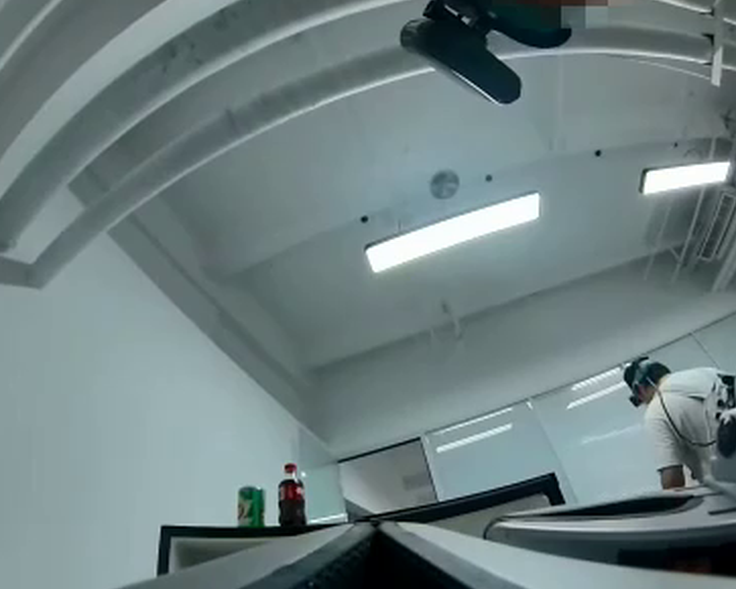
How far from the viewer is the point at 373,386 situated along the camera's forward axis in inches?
120.92

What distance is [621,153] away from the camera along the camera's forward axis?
7.308 feet

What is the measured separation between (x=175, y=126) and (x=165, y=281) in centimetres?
89.5

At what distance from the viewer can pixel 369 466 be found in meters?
2.690

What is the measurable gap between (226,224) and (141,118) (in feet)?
5.009

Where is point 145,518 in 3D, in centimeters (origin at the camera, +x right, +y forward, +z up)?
(-84.3, 78.6, -78.8)

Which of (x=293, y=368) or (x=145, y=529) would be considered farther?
(x=293, y=368)

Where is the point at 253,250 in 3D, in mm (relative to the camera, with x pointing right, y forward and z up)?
(-881, 2331, 357)

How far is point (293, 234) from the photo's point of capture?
2.321 metres

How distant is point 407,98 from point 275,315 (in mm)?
2043

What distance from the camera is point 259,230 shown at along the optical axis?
223.6cm

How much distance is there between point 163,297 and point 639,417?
391.6cm

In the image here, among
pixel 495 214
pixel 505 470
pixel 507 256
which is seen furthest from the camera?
pixel 507 256

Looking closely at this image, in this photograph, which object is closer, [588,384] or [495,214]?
[495,214]

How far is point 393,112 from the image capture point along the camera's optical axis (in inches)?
75.12

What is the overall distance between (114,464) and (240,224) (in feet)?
5.768

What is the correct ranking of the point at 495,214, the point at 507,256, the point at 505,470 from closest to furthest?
the point at 495,214
the point at 505,470
the point at 507,256

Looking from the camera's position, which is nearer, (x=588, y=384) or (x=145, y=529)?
(x=145, y=529)

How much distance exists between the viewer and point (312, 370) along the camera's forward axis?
3327 millimetres

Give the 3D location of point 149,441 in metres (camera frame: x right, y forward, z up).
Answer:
(-0.898, 0.989, -0.559)

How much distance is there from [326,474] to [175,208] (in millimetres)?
2448

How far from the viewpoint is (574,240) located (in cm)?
279.2

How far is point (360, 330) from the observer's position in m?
3.088
